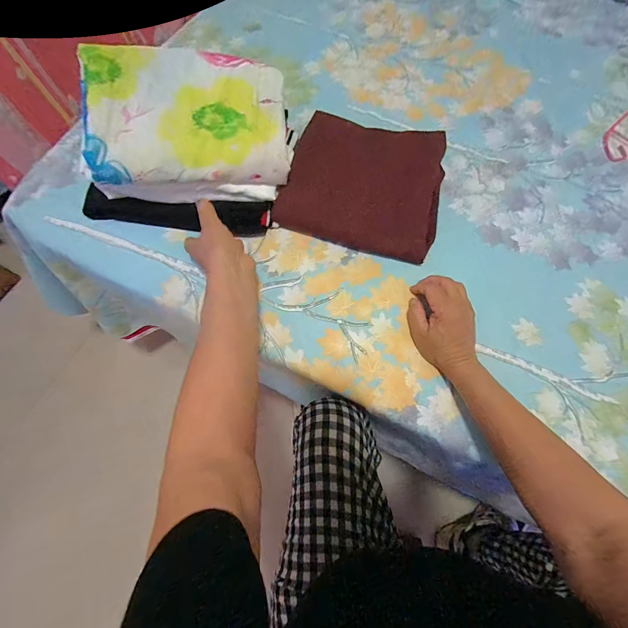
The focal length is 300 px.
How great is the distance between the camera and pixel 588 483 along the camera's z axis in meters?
0.27

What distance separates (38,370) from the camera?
3.611ft

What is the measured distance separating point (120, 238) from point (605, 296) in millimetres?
721

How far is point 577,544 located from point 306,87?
0.74 metres

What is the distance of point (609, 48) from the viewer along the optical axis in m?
0.69

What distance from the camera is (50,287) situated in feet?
2.02

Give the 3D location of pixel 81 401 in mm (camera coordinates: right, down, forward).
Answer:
(-1014, 381, 1318)

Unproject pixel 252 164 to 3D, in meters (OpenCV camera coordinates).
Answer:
(-0.082, -0.200, 0.405)

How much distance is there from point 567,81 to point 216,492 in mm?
931

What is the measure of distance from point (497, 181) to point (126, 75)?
0.57 m

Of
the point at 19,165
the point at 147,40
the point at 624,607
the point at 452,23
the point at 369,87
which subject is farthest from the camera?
the point at 147,40

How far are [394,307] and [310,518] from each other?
11.78 inches

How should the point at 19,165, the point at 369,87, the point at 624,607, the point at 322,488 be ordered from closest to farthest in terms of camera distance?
the point at 624,607 → the point at 322,488 → the point at 369,87 → the point at 19,165

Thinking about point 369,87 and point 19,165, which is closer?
point 369,87

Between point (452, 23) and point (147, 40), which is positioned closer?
point (452, 23)

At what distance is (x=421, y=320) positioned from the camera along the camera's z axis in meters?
0.41

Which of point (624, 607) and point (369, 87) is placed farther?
point (369, 87)

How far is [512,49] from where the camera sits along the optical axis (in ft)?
2.12

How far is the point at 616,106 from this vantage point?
1.969 feet

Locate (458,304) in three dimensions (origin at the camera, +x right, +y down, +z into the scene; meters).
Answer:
(0.192, -0.013, 0.401)

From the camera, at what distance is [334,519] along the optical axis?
380mm

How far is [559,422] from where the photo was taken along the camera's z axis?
0.38 meters

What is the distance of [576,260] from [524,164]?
0.20 m
